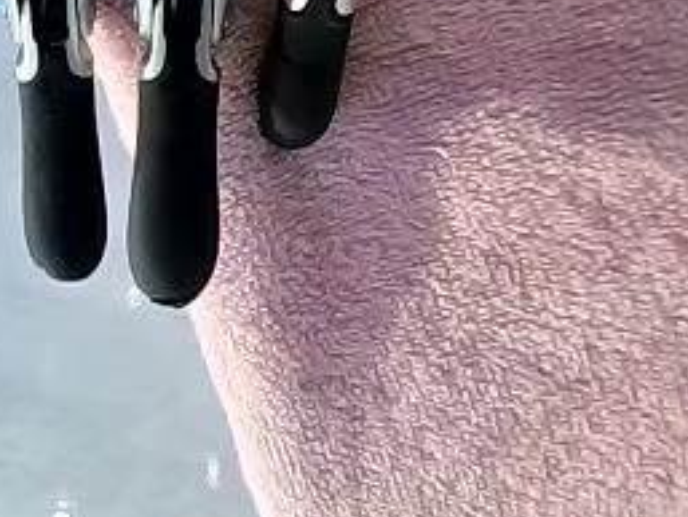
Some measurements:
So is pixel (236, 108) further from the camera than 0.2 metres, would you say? No.
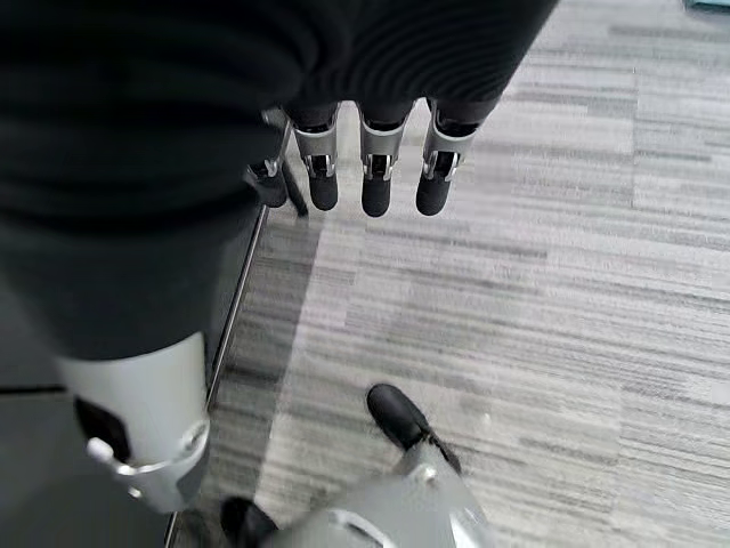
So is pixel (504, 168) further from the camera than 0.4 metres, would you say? Yes.
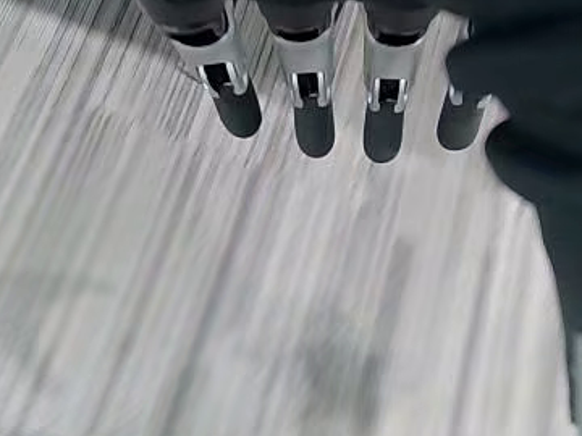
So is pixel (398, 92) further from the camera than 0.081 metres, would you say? Yes.
